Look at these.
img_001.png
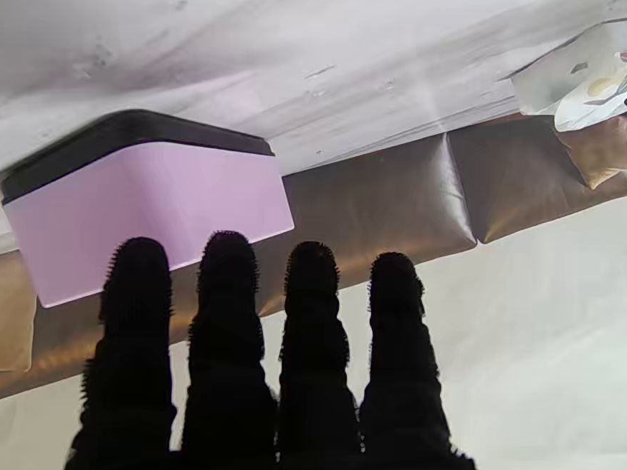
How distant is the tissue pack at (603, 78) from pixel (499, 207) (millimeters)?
about 367 mm
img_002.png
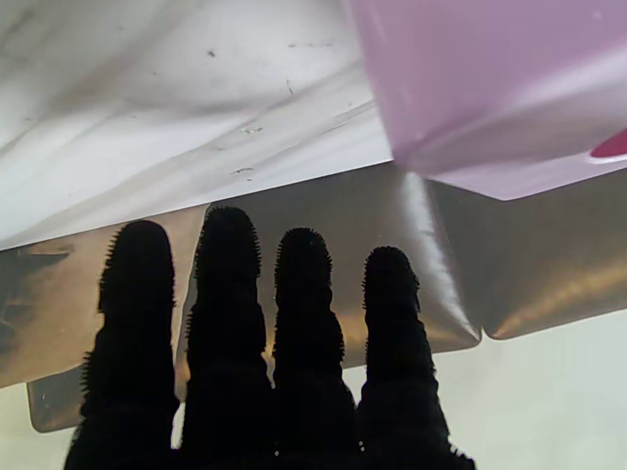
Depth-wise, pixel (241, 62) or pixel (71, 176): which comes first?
pixel (241, 62)
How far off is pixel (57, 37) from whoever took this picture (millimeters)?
about 123 mm
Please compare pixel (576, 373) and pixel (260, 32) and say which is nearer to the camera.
pixel (260, 32)
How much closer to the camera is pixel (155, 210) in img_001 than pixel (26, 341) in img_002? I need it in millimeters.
152 mm
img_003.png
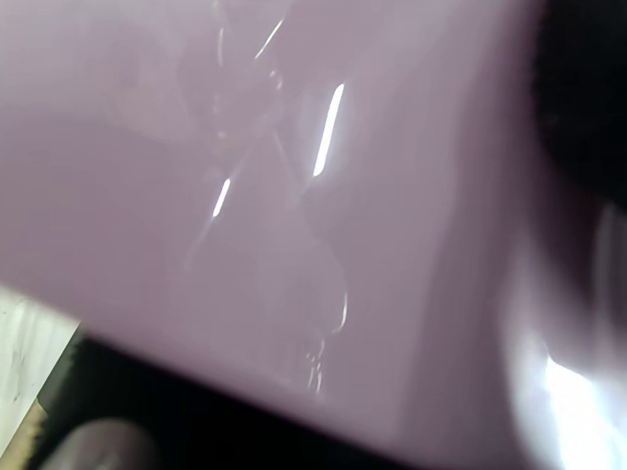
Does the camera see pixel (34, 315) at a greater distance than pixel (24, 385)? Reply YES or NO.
NO
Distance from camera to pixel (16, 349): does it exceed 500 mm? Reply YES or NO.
NO
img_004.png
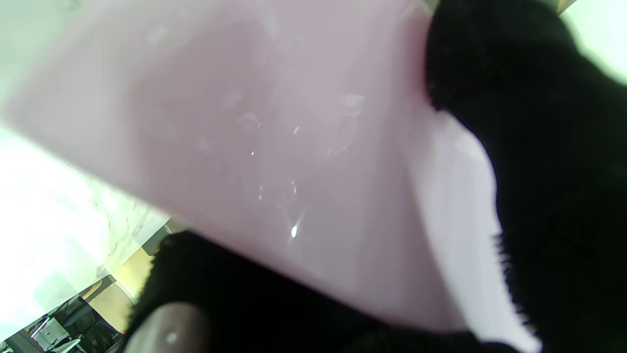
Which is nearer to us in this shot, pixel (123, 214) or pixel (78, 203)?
pixel (78, 203)
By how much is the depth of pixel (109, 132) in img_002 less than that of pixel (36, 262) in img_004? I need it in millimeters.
108 mm
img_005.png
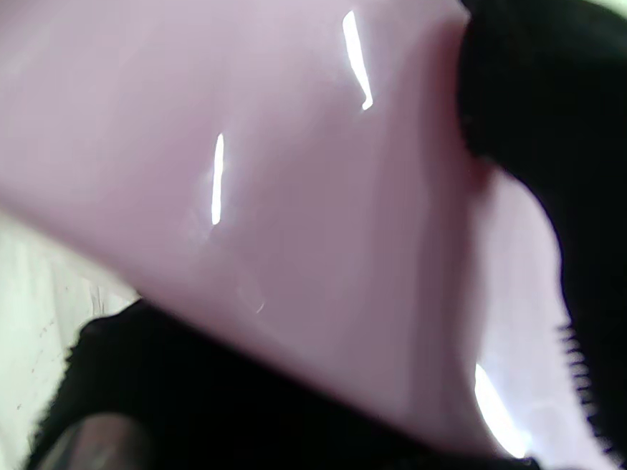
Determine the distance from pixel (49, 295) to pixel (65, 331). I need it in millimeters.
about 69 mm
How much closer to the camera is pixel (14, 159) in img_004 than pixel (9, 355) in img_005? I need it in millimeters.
131 mm
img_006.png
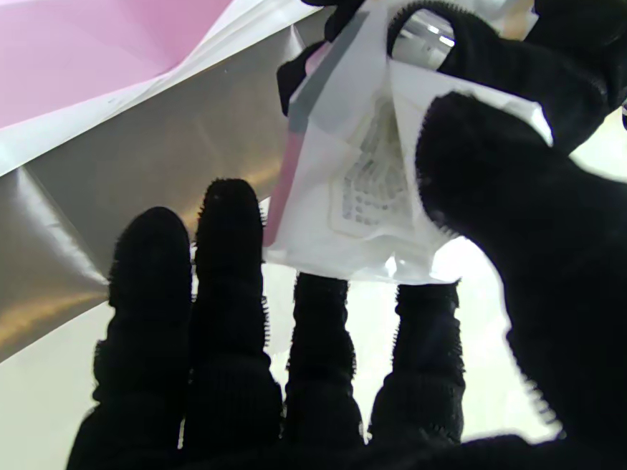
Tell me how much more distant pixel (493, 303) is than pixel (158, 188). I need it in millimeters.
about 225 mm
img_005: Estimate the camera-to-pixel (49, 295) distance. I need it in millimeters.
about 315 mm
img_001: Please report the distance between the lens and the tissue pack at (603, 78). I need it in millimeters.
about 295 mm
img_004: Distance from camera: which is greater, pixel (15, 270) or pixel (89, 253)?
pixel (89, 253)
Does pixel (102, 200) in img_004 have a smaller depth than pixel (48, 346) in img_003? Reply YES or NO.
YES
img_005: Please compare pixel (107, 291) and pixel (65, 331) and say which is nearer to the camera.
pixel (65, 331)
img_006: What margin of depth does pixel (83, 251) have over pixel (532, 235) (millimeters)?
about 388 mm
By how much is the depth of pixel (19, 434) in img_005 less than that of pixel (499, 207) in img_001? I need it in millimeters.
299 mm
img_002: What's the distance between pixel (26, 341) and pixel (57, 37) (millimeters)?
about 312 mm
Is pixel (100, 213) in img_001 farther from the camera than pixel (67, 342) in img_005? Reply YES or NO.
NO
